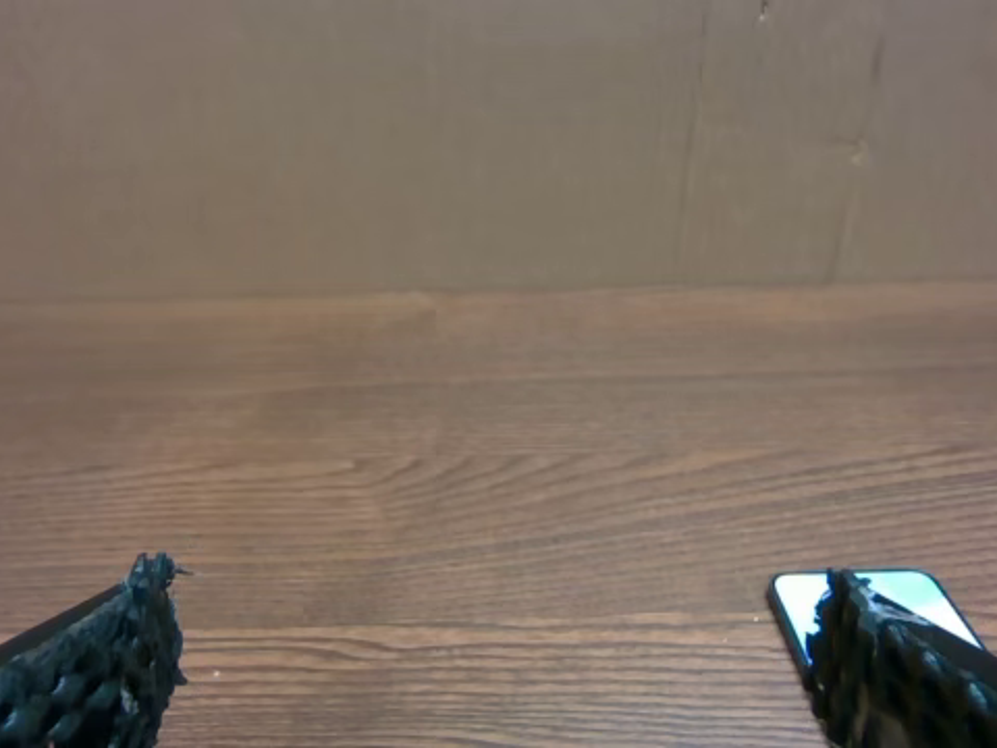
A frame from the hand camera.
Along the gripper's pointing direction, would the phone lie beyond a 400 millimetres advance? Return a boolean. False
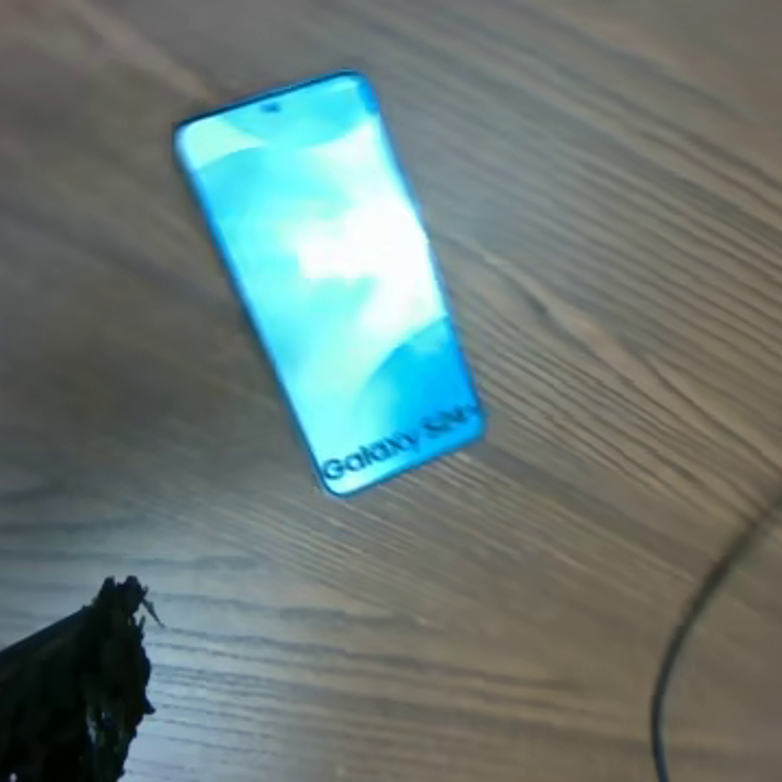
Along the gripper's pointing direction, would the phone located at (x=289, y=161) lie beyond a 500 millimetres advance? Return a boolean. False
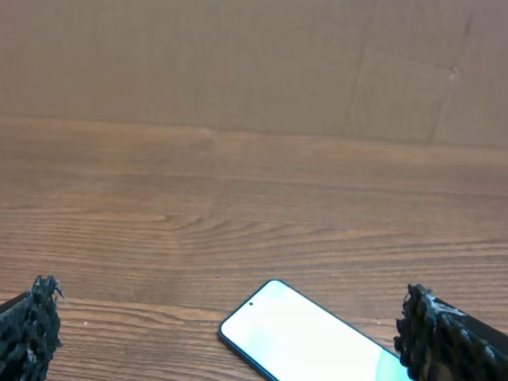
Along the gripper's pointing direction, would the phone lie beyond a 270 millimetres advance? Return a boolean. False
